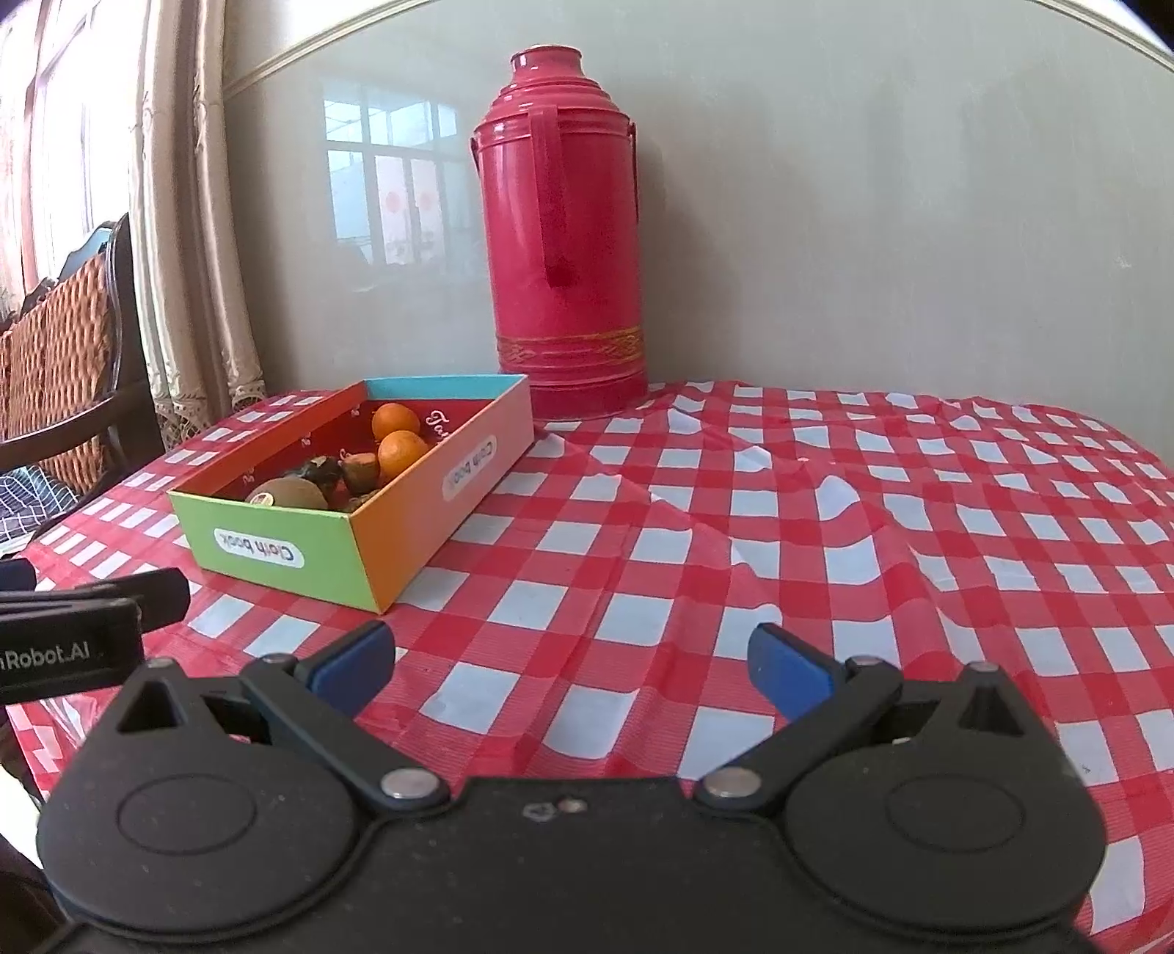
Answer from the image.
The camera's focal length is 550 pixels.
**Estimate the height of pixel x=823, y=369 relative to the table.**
It's 1.6cm up.

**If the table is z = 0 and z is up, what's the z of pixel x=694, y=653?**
It's 0.0cm up.

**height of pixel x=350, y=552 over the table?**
Its height is 3.9cm.

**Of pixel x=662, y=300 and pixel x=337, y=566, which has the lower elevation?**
It's pixel x=337, y=566.

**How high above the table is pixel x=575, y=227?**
It's 17.0cm up.

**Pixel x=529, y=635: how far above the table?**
It's 0.0cm up.

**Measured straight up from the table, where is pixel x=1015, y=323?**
It's 9.3cm up.

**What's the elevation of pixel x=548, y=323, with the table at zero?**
It's 8.7cm up.

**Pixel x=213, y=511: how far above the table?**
Its height is 5.2cm.

